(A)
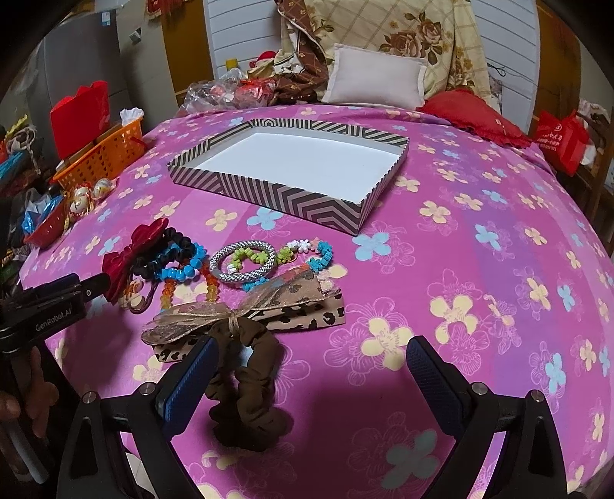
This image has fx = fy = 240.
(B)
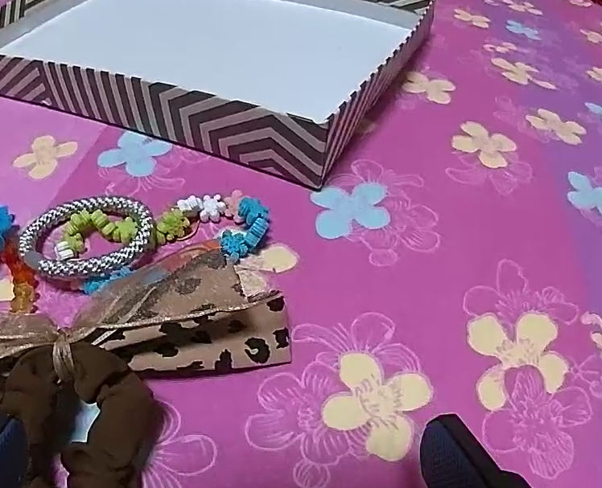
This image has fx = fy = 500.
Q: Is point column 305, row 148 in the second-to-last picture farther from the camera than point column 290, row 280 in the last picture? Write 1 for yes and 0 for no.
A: 1
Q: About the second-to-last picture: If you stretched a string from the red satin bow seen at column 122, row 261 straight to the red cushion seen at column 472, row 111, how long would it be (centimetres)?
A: 92.8 centimeters
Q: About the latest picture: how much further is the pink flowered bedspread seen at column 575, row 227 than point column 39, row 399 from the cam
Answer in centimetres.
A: 10.0 centimeters
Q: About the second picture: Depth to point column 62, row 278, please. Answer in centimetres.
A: 17.9 centimeters
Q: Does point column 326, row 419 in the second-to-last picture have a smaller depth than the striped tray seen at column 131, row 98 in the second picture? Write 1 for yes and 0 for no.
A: 1
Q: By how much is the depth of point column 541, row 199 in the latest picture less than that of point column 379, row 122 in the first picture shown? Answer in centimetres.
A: 22.7 centimeters
